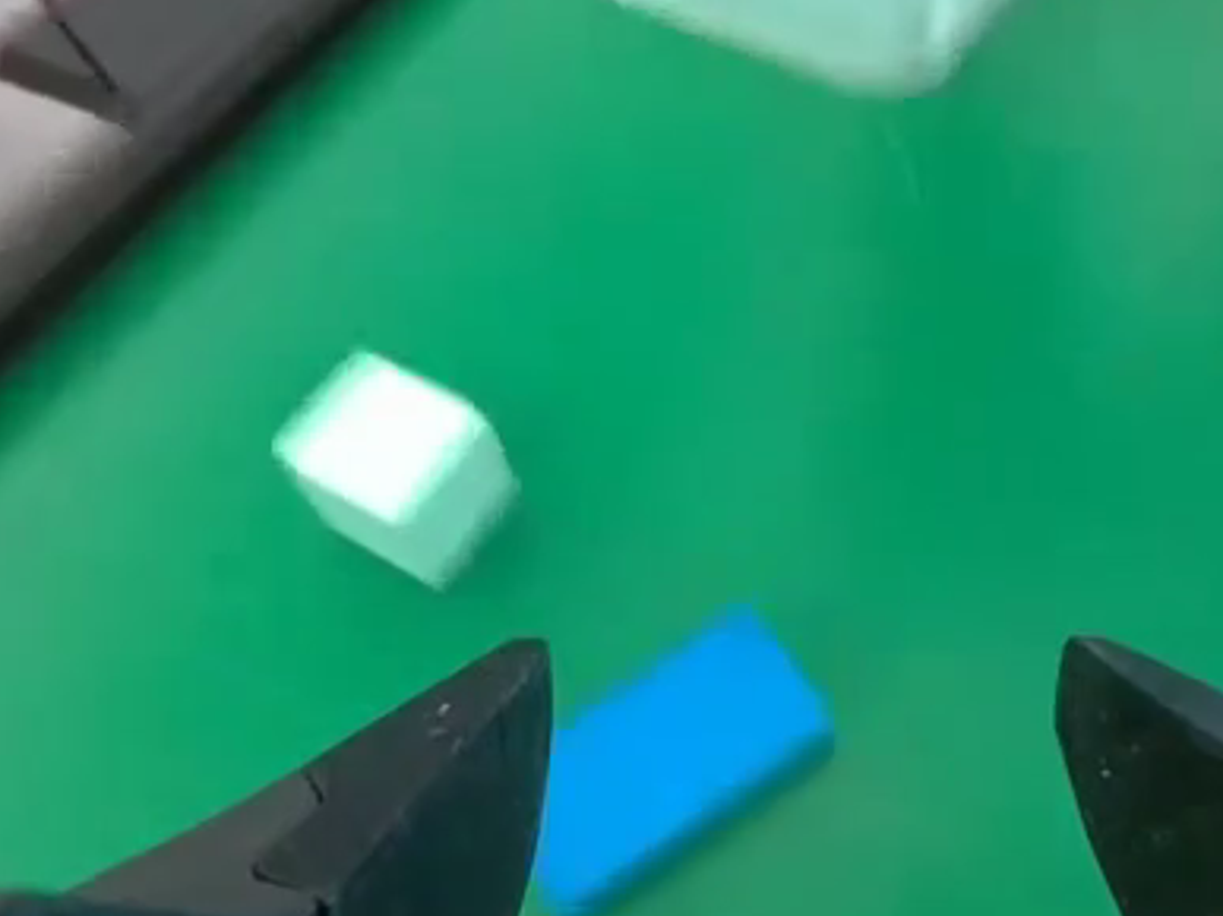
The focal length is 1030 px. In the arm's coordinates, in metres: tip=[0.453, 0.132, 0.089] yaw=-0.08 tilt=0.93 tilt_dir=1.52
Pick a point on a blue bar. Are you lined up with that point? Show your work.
Blue bar: at (677, 759)
Spot straight below the gripper: (788, 898)
Gap right in the image ~ -0.019 m
Gap up in the image ~ 0.022 m
Image right, in the arm's axes = (cos(yaw), sin(yaw)) = (cos(-0.08), sin(-0.08)) = (0.997, -0.080)
Image up, in the arm's axes = (-sin(yaw), cos(yaw)) = (0.080, 0.997)
Move = gap right * image right + gap up * image up = -0.019 * (0.997, -0.080) + 0.022 * (0.080, 0.997) = (-0.017, 0.023) m
Goal = tip + move = (0.453, 0.132) + (-0.017, 0.023) = (0.436, 0.155) m
Length of the move = sqrt((-0.017)**2 + 0.023**2) = 0.029 m
Lined up (within 0.02 m)? 0.029 >= 0.02, so no
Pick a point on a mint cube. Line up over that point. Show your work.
Mint cube: at (393, 465)
Spot straight below the gripper: (788, 898)
Gap right in the image ~ -0.074 m
Gap up in the image ~ 0.073 m
Image right, in the arm's axes = (cos(yaw), sin(yaw)) = (cos(-0.08), sin(-0.08)) = (0.997, -0.080)
Image up, in the arm's axes = (-sin(yaw), cos(yaw)) = (0.080, 0.997)
Move = gap right * image right + gap up * image up = -0.074 * (0.997, -0.080) + 0.073 * (0.080, 0.997) = (-0.068, 0.079) m
Goal = tip + move = (0.453, 0.132) + (-0.068, 0.079) = (0.385, 0.211) m
Length of the move = sqrt((-0.068)**2 + 0.079**2) = 0.104 m
Already lined up (within 0.02 m)? 0.104 >= 0.02, so no
